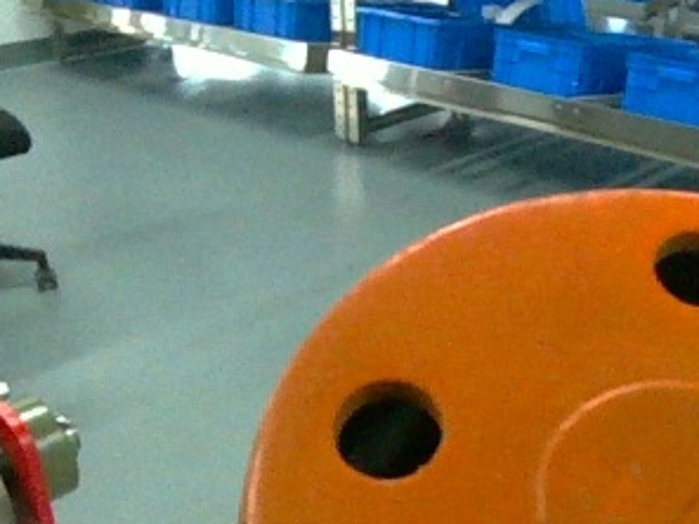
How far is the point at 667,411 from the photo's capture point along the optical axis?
7.4cm

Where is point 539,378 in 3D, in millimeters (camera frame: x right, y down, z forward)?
(16, 10, 78)

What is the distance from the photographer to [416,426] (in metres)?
0.082

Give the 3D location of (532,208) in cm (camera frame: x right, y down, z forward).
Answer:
(1.7, -0.5, 8.8)

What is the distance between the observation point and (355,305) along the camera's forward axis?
88 mm

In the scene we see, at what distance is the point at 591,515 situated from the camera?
7.1cm

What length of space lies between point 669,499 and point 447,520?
0.017m

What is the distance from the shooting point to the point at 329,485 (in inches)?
2.99

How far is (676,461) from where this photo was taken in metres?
0.071

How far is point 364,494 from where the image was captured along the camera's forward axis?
75 millimetres

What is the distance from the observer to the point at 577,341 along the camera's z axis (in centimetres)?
8.0

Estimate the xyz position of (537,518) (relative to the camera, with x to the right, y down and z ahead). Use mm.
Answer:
(15, 20, 72)

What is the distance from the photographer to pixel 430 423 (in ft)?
0.266
